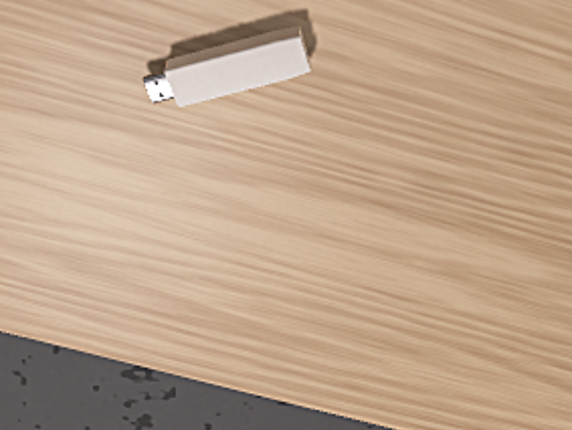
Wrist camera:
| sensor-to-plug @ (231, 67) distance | 0.223 metres |
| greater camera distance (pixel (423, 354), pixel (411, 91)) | pixel (423, 354) |
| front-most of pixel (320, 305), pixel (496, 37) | pixel (496, 37) |
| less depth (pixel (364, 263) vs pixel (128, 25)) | pixel (128, 25) |
